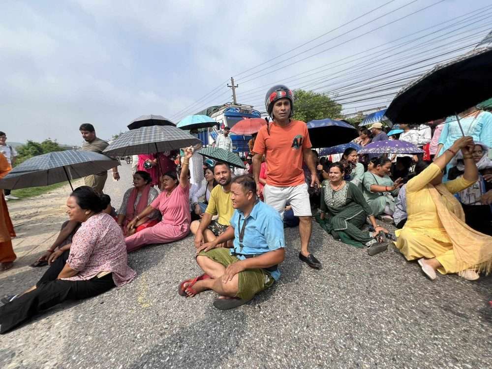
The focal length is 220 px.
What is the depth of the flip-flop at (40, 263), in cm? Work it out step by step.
Edge pixels: (30, 264), (47, 263)
True size ≈ 25.3 cm
Size in the image = sqrt((47 - 30)^2 + (264 - 263)^2) = 17 px
Depth = focal length * true size / size in the image = 220 * 25.3 / 17 = 327.4 cm
